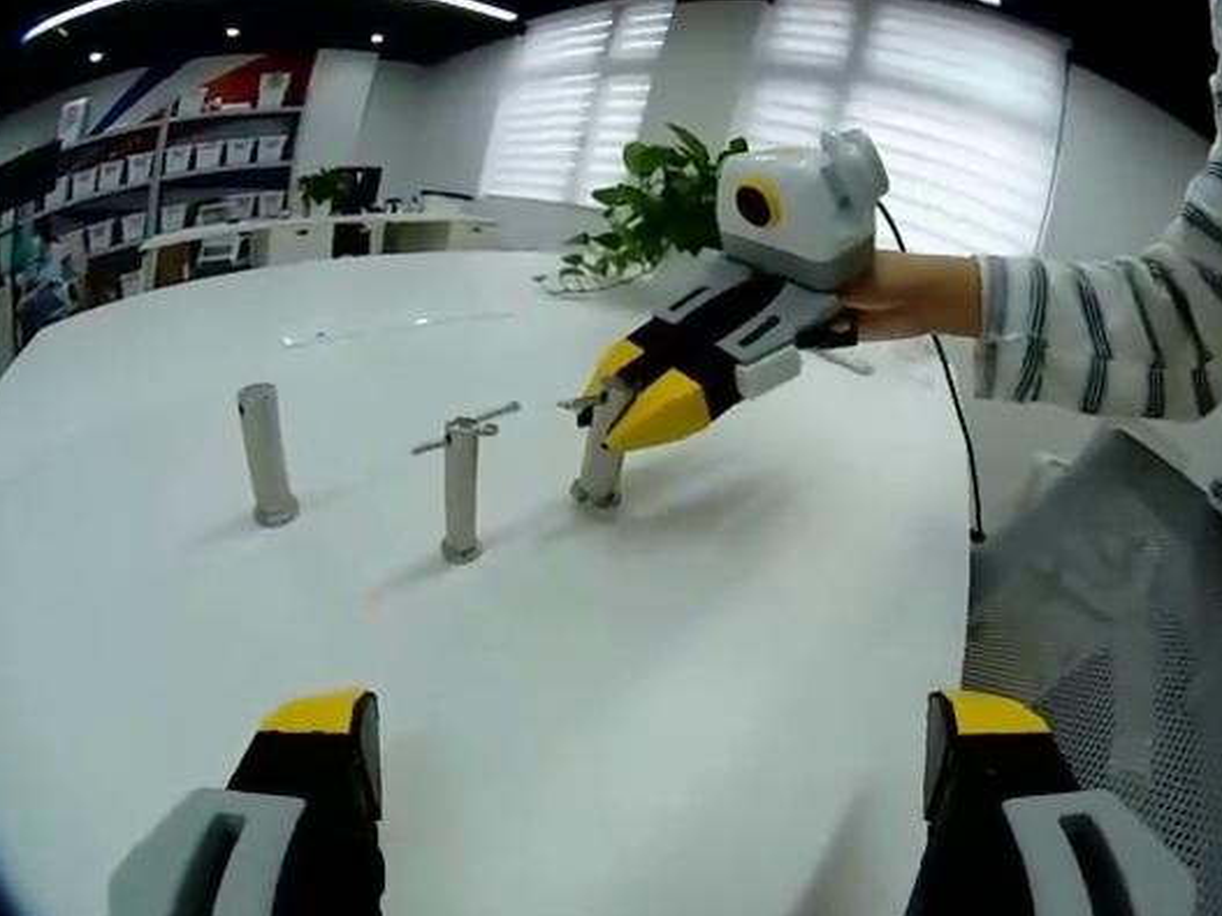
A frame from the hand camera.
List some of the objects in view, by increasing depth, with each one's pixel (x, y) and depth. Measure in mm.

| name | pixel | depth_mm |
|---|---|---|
| metal cylinder post | [277, 504] | 186 |
| green potted plant | [666, 205] | 769 |
| green potted plant | [325, 186] | 2214 |
| white storage box | [270, 205] | 3086 |

